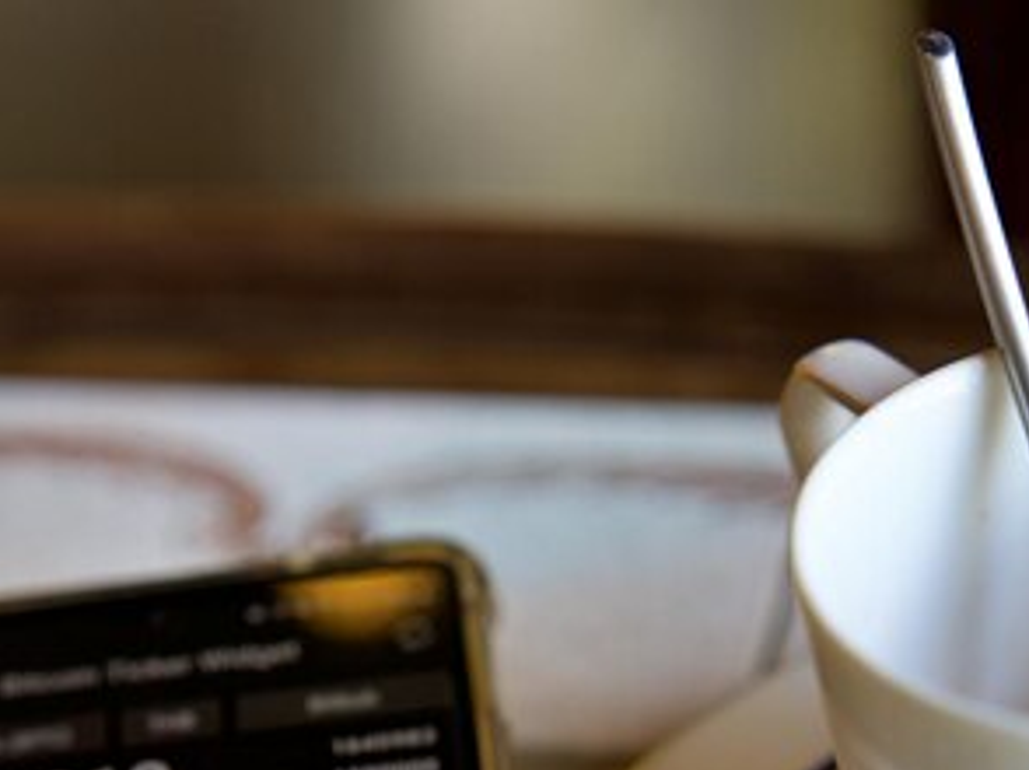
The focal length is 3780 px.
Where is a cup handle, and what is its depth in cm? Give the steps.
Position in the image: (834, 397)
Edge pixels: (785, 442), (880, 351)
Size in the image = sqrt((880 - 785)^2 + (442 - 351)^2) = 132 px
True size: about 1.5 cm
Distance = focal length * true size / size in the image = 3780 * 1.5 / 132 = 43.0 cm
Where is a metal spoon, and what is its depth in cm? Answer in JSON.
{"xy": [1023, 362], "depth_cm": 41.7}
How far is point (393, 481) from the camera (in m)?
0.57
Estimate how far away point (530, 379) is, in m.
0.58
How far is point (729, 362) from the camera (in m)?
0.58
